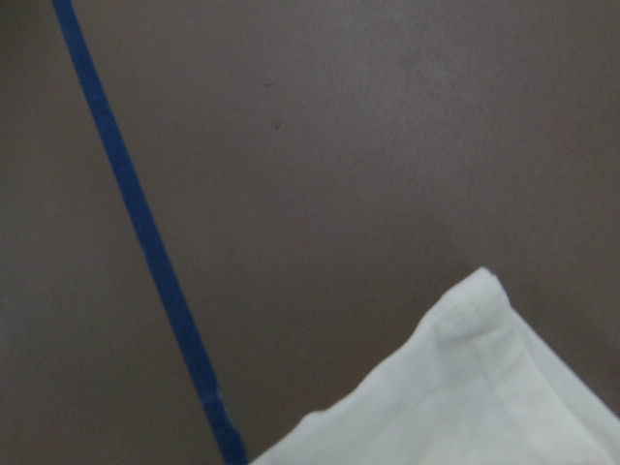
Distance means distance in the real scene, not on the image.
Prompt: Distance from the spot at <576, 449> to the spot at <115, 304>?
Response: 19 cm

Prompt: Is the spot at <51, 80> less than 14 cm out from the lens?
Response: no

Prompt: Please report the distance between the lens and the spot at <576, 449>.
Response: 16 cm

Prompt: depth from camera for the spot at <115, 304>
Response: 20 cm

